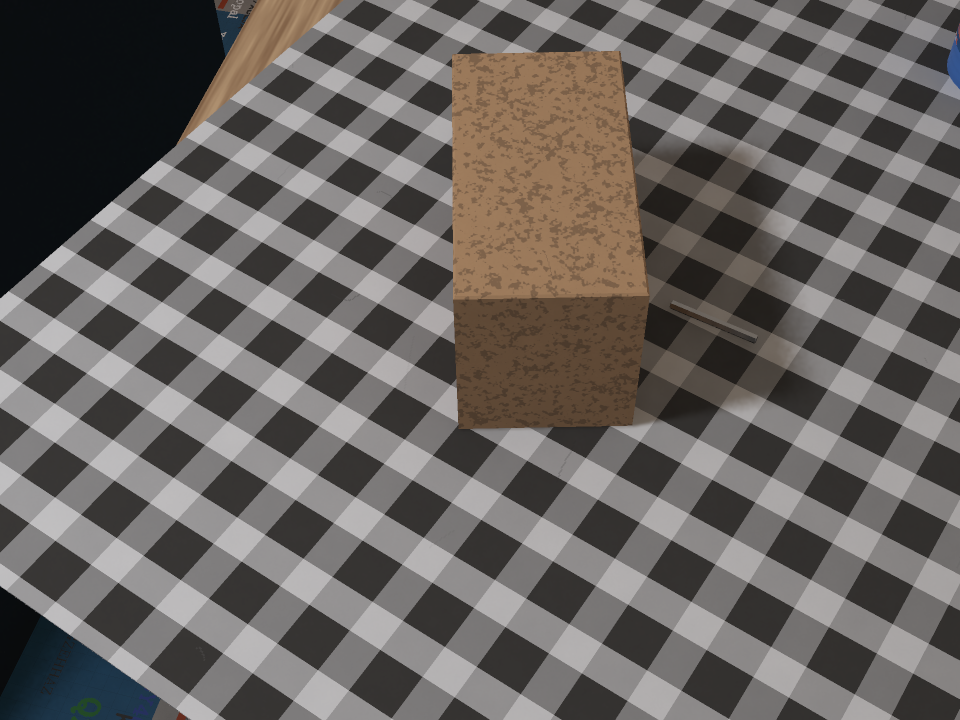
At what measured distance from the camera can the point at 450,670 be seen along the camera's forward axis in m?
0.442

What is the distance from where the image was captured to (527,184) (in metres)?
0.471

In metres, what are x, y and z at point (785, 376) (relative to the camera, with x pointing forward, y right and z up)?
(0.513, 0.115, -0.006)

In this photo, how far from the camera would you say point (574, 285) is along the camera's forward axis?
0.443 meters

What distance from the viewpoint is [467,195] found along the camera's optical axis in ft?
1.536

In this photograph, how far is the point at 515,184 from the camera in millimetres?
471

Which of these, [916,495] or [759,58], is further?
[759,58]

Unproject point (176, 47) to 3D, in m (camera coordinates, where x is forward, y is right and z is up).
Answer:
(1.349, -0.299, 0.308)

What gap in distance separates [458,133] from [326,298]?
93 millimetres

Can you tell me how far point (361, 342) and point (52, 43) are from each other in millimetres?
708

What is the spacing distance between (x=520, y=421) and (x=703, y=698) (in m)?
0.119

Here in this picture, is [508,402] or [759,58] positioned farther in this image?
[759,58]

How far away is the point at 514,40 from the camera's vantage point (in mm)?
633

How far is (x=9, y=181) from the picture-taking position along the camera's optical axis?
3.577 ft

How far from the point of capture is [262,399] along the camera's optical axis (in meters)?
0.509

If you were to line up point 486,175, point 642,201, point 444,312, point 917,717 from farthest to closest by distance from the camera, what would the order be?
point 642,201 > point 444,312 > point 486,175 > point 917,717

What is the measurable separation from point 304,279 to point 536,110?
4.69 inches
